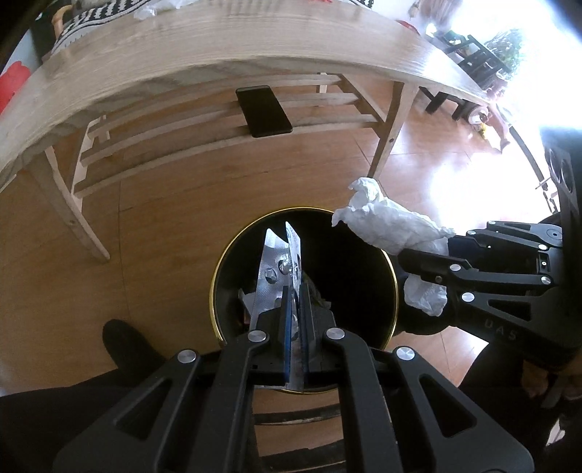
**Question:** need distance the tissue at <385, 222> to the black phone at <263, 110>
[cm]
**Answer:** 35.7

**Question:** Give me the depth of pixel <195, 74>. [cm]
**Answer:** 11.9

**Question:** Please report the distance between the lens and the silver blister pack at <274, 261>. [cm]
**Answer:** 15.6

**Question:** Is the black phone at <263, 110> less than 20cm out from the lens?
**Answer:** no

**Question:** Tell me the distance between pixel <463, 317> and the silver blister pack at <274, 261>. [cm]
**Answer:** 12.5

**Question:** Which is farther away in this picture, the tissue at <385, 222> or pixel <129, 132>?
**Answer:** pixel <129, 132>

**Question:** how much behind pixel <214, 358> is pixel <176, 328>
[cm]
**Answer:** 35.9

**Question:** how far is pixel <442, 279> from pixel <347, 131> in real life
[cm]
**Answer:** 75.5

